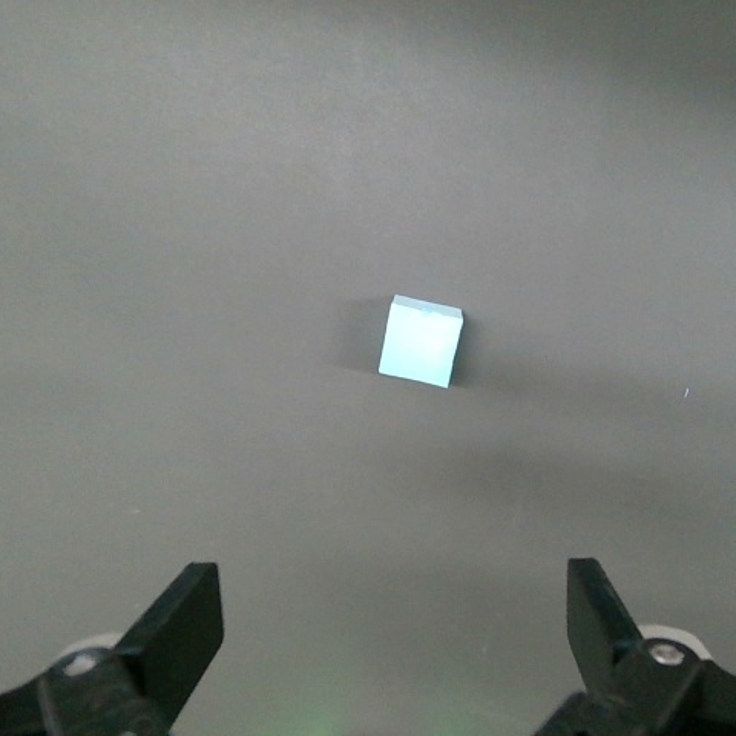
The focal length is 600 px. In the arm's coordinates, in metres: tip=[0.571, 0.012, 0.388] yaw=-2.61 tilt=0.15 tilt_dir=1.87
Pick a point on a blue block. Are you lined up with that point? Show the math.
Blue block: at (420, 341)
Spot straight below the gripper: (435, 360)
Error right in the picture ≈ -0.011 m
Error up in the picture ≈ 0.016 m
Picture right, in the arm's axes = (cos(yaw), sin(yaw)) = (cos(-2.61), sin(-2.61)) = (-0.862, -0.507)
Picture up, in the arm's axes = (-sin(yaw), cos(yaw)) = (0.507, -0.862)
Move = error right × picture right + error up × picture up = -0.011 × (-0.862, -0.507) + 0.016 × (0.507, -0.862) = (0.018, -0.008) m
New position = tip + move = (0.571, 0.012) + (0.018, -0.008) = (0.589, 0.004) m
Distance to move = √(0.018² + (-0.008)²) = 0.01970 m
Lined up (within 0.02 m)? 0.01970 < 0.02, so yes
